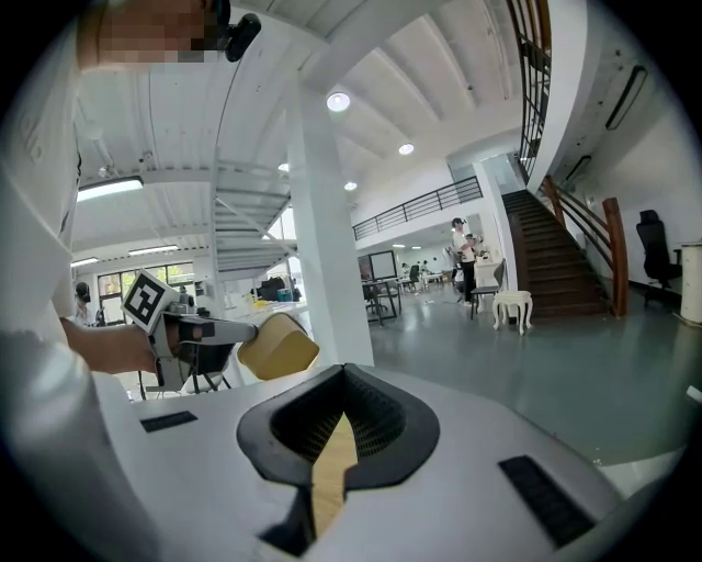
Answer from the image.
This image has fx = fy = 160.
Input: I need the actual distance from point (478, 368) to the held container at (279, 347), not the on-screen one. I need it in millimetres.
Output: 1544 mm
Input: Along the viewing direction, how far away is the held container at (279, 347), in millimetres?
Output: 215 mm
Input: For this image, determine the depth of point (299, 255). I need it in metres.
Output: 0.910 m
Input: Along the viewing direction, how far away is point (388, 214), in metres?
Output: 6.375 m
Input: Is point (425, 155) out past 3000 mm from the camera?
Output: yes
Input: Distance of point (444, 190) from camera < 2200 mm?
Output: no
